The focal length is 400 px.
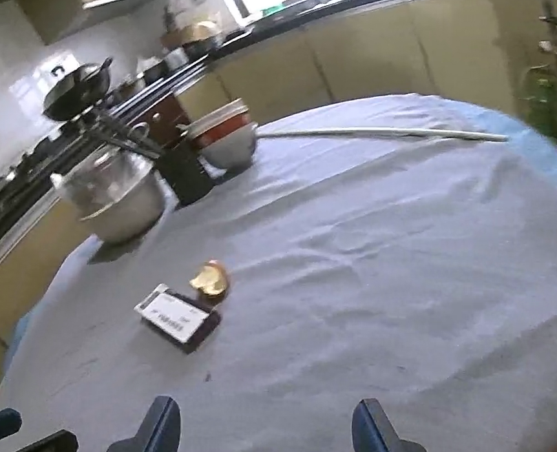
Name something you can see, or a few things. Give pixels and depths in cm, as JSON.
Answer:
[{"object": "steel pot", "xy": [117, 197], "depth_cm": 63.3}, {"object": "small crumpled yellow scrap", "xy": [210, 281], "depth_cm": 42.4}, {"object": "white label", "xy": [180, 321], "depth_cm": 38.9}, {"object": "dark holder", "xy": [185, 167], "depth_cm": 67.0}, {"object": "long thin rod", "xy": [385, 131], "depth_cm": 59.5}]

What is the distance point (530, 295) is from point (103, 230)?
643mm

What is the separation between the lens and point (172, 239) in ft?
1.98

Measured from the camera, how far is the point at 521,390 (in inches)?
7.86

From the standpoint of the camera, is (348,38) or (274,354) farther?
(348,38)

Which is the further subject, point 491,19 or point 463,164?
point 491,19

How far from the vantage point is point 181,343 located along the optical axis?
1.266ft

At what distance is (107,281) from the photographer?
587mm

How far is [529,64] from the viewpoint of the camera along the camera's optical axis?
127.7 centimetres

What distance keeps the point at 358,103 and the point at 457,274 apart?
1.771 ft

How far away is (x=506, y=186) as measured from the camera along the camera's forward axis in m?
0.36

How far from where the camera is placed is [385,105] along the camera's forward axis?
2.287ft

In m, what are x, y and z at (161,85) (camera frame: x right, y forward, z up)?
(-0.411, 1.335, 0.522)

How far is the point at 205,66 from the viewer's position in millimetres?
1636

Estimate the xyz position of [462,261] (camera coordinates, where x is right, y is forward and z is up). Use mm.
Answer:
(159, 318, -25)

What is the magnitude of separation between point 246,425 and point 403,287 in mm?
171

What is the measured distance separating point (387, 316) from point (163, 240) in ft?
1.35

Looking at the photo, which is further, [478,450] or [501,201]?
[501,201]
